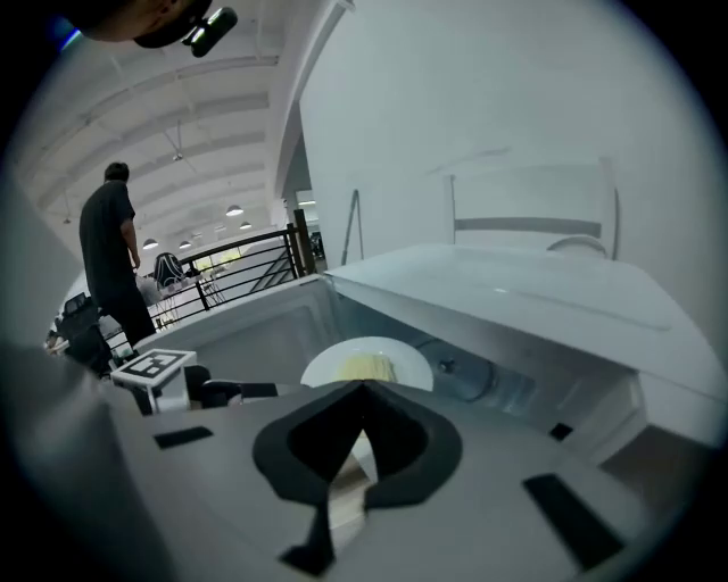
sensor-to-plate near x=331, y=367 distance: 20 cm
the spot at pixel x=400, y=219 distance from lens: 59 cm
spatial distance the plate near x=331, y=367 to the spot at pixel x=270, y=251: 269 cm
